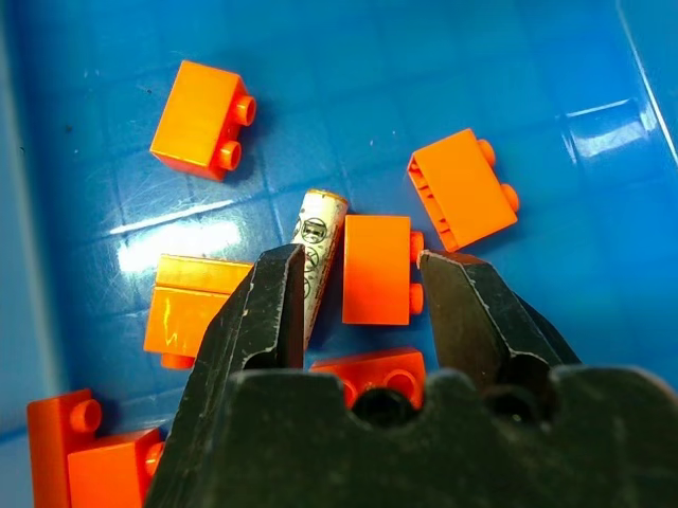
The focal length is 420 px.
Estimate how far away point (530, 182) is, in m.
0.134
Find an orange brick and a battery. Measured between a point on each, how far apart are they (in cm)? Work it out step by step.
Orange brick: pixel (378, 268), depth ≈ 11.4 cm
Battery: pixel (317, 241), depth ≈ 11.6 cm
Offset in the image plane ≈ 1.8 cm
Depth offset = 11.6 - 11.4 = 0.2 cm
Straight-line distance = sqrt(offset in the image plane^2 + depth offset^2) = sqrt(1.8^2 + 0.2^2) = 1.8 cm
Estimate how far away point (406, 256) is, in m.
0.114
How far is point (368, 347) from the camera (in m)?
0.124
